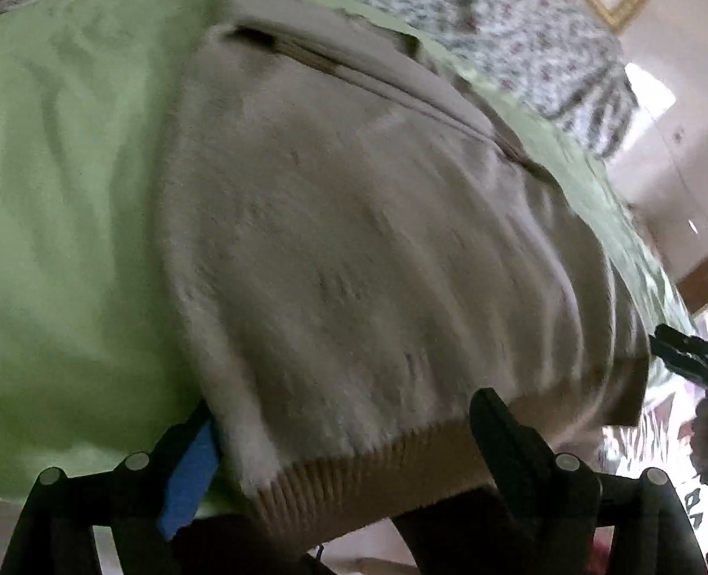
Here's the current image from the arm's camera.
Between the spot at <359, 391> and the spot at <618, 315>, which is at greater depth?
The spot at <618, 315>.

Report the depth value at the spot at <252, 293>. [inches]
4.6 inches.

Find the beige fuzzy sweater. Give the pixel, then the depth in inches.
<362, 211>, 6.7 inches

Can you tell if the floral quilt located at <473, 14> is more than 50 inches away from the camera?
Nope.

